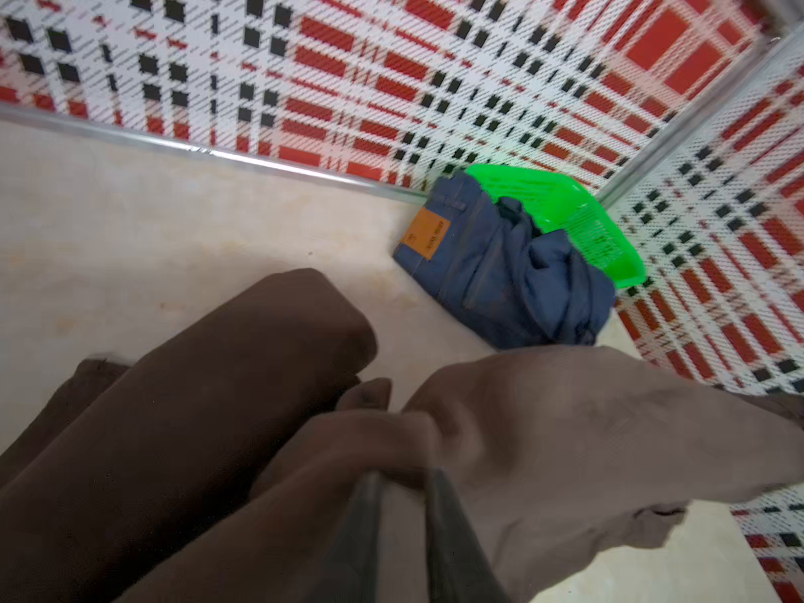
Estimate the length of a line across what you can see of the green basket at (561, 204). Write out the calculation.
True size ≈ 35.2 cm
Edge pixels: (497, 165), (644, 268)
Apparent size = √((644 - 497)² + (268 - 165)²) = 179 px
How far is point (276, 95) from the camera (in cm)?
48.2
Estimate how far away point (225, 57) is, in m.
0.428
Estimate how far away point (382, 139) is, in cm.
58.6
